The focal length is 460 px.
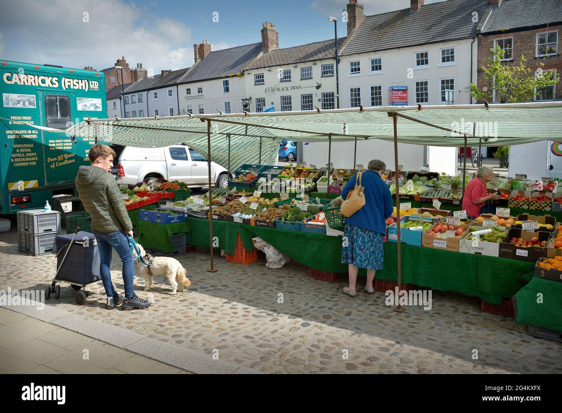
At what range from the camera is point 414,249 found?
6.34 m

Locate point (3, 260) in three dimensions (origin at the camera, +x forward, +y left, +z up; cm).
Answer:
(854, 514, -99)

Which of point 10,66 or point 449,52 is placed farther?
point 449,52

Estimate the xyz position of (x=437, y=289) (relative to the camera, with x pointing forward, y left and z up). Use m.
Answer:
(6.49, -2.20, -1.17)

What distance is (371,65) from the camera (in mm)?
35250

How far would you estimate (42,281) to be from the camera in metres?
7.27

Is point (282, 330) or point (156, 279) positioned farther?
point (156, 279)

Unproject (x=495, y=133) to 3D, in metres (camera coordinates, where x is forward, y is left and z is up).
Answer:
(9.77, -4.53, 1.54)

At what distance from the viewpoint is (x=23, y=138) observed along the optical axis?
1019 cm

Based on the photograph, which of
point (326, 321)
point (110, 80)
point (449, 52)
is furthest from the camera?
point (110, 80)

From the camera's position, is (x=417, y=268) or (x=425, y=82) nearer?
(x=417, y=268)

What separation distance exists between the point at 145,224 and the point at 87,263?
2.87 metres

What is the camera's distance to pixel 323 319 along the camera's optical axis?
5.72 metres

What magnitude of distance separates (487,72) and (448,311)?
2627 cm

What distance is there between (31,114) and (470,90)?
27.4 meters

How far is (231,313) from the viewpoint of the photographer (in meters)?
5.95

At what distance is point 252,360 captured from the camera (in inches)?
181

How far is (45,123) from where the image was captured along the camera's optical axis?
1049 centimetres

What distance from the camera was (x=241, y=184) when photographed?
13.1 meters

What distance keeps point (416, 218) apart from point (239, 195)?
4.67m

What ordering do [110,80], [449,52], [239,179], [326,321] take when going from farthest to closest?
[110,80], [449,52], [239,179], [326,321]

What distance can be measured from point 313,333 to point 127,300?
8.27ft

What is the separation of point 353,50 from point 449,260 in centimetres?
3271
